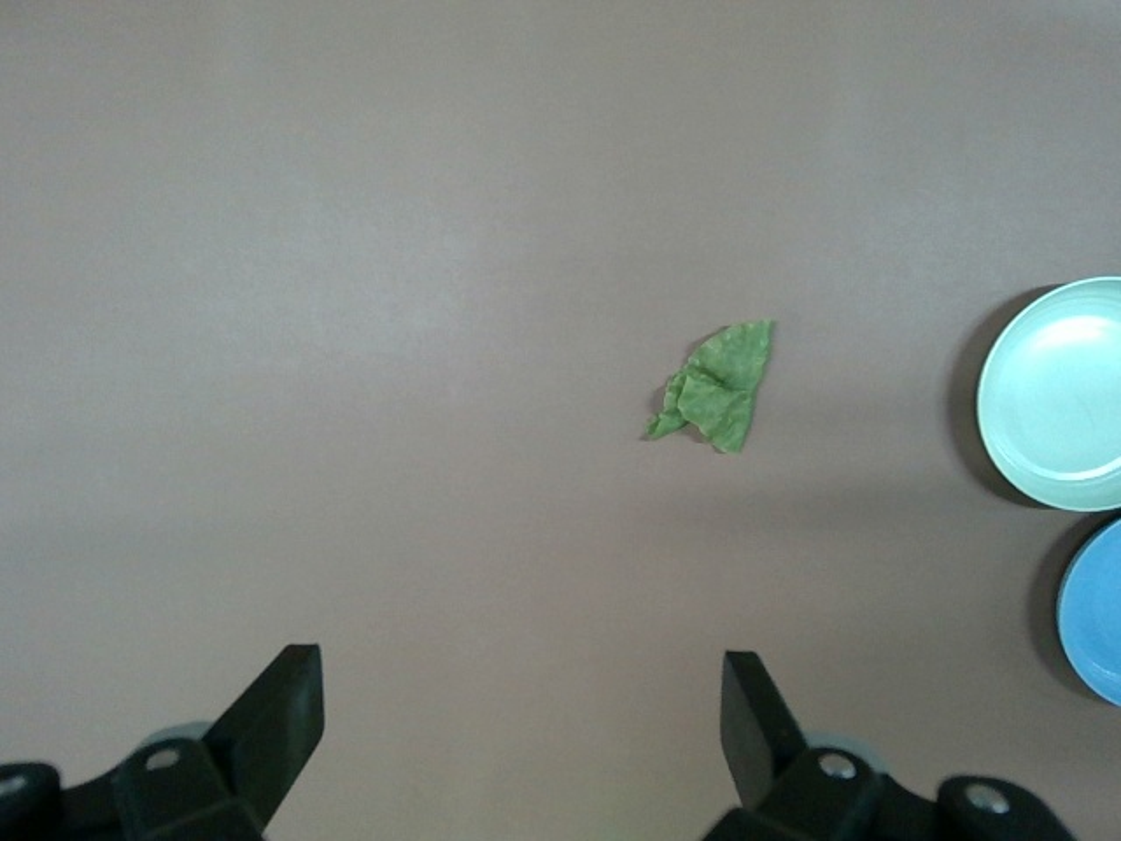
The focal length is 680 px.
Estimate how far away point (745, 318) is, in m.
0.59
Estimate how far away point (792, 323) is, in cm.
59.0
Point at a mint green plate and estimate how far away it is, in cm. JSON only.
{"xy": [1048, 389], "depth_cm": 57.7}
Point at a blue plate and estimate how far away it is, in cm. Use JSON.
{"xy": [1092, 586], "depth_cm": 60.0}
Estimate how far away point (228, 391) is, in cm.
61.4
